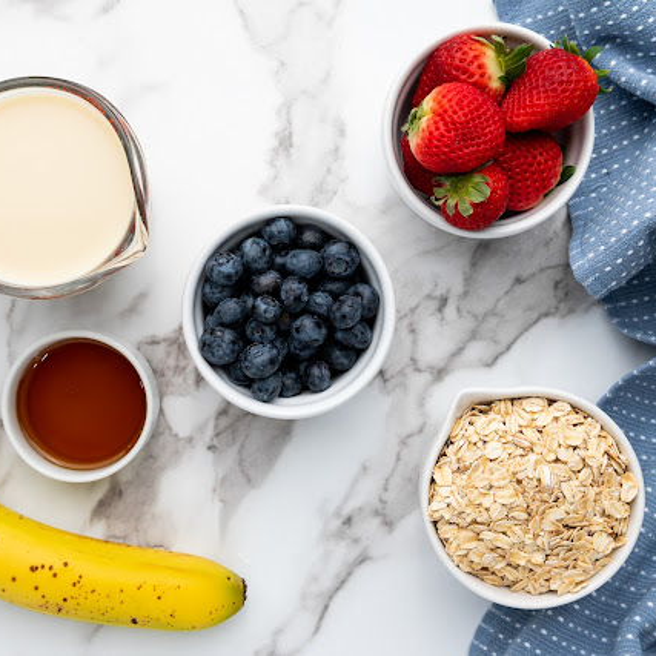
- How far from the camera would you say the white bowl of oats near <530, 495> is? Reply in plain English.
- The white bowl of oats near <530, 495> sits about 51.9 cm away.
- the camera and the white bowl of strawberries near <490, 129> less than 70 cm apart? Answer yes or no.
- Yes
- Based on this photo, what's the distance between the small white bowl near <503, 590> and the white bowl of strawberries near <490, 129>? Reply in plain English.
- It comes to 18.4 cm.
